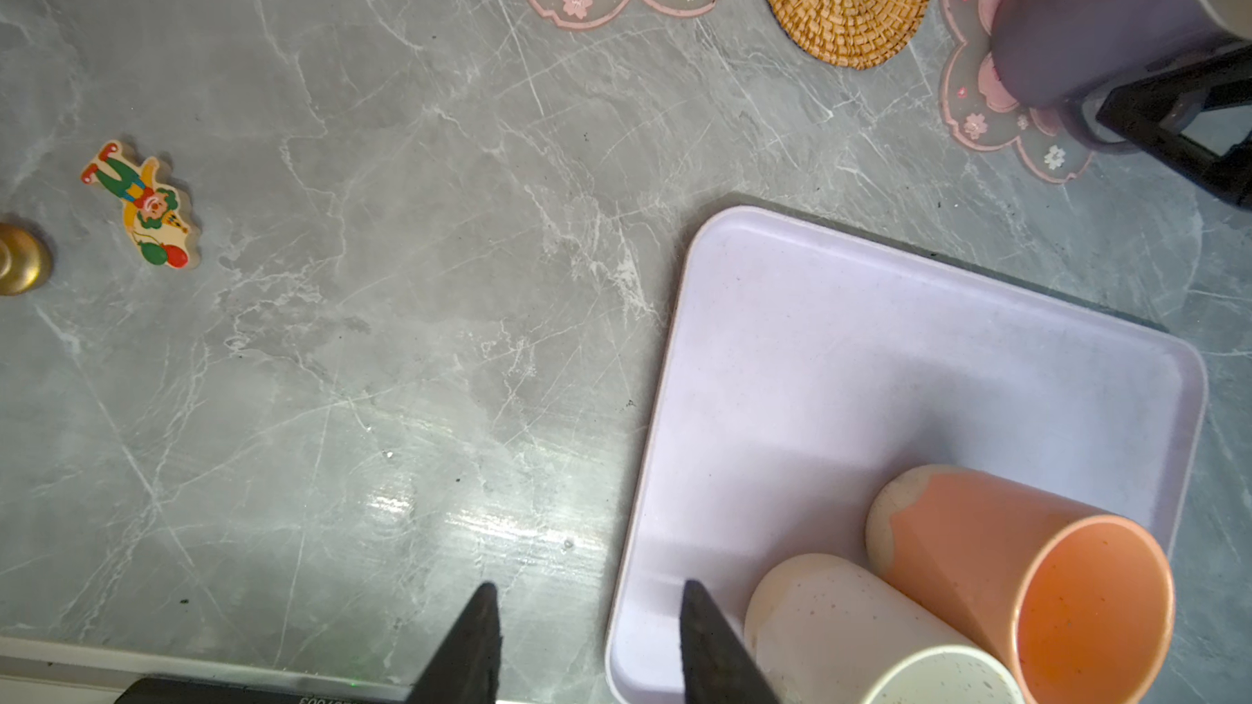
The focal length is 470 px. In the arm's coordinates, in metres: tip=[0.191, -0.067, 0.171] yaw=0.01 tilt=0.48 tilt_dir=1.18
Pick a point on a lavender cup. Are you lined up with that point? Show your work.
Lavender cup: pixel (1093, 32)
Where the gripper would land: (536, 435)
Offset right in the image ≈ 0.283 m
Offset up in the image ≈ 0.195 m
Image right, in the arm's axes = (cos(yaw), sin(yaw)) = (cos(0.01), sin(0.01)) = (1.000, 0.010)
Image up, in the arm's axes = (-sin(yaw), cos(yaw)) = (-0.010, 1.000)
Move = offset right × image right + offset up × image up = 0.283 × (1.000, 0.010) + 0.195 × (-0.010, 1.000) = (0.281, 0.198) m
New position = tip + move = (0.191, -0.067) + (0.281, 0.198) = (0.472, 0.131) m
Length of the move = √(0.281² + 0.198²) = 0.344 m
Lined up (within 0.02 m)? 0.344 ≥ 0.02, so no
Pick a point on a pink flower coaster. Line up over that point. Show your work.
Pink flower coaster: pixel (979, 125)
Where the gripper would land: (536, 435)
Offset right in the image ≈ 0.276 m
Offset up in the image ≈ 0.171 m
Image right, in the arm's axes = (cos(yaw), sin(yaw)) = (cos(0.01), sin(0.01)) = (1.000, 0.010)
Image up, in the arm's axes = (-sin(yaw), cos(yaw)) = (-0.010, 1.000)
Move = offset right × image right + offset up × image up = 0.276 × (1.000, 0.010) + 0.171 × (-0.010, 1.000) = (0.274, 0.174) m
New position = tip + move = (0.191, -0.067) + (0.274, 0.174) = (0.465, 0.107) m
Length of the move = √(0.274² + 0.174²) = 0.325 m
Already lined up (within 0.02 m)? 0.325 ≥ 0.02, so no
